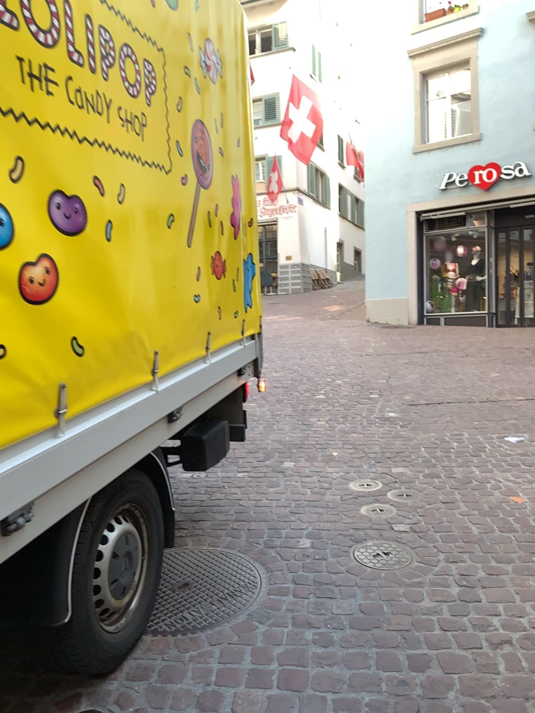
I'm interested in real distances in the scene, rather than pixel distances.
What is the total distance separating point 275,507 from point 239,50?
2.44 m

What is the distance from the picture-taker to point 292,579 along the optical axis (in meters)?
2.60

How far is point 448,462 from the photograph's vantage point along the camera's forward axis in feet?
13.2

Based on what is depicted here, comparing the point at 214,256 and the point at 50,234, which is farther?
the point at 214,256

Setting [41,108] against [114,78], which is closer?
[41,108]

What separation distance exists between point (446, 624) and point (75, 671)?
1339mm

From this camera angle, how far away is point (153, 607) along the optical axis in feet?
7.84

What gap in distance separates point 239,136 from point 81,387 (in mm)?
1830

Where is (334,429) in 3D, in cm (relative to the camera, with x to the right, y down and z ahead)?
(54, 62, 492)

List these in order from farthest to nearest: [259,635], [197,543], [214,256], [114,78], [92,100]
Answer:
[197,543] → [214,256] → [259,635] → [114,78] → [92,100]

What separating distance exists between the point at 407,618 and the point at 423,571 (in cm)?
38

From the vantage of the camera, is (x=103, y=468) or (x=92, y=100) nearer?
(x=92, y=100)

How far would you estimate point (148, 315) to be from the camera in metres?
2.08

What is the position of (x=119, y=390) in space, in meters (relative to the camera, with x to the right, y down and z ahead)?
(-0.48, 0.11, 1.91)

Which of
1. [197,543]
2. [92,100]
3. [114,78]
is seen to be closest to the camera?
[92,100]

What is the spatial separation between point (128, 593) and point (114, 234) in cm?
128

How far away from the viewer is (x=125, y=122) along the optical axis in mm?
1896

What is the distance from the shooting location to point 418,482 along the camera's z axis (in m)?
3.71

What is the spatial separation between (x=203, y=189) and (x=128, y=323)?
0.94 m

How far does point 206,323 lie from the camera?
2.75m

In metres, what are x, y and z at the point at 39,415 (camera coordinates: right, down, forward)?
(-0.57, 0.15, 1.49)

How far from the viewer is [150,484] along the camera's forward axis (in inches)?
92.9

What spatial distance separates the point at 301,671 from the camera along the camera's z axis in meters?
2.02
